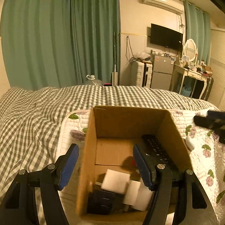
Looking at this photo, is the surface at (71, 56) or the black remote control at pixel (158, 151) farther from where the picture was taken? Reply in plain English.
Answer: That would be the surface at (71, 56).
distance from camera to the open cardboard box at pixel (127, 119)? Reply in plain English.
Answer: Approximately 25.8 cm.
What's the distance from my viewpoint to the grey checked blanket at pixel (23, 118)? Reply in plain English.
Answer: Looks like 27.3 cm.
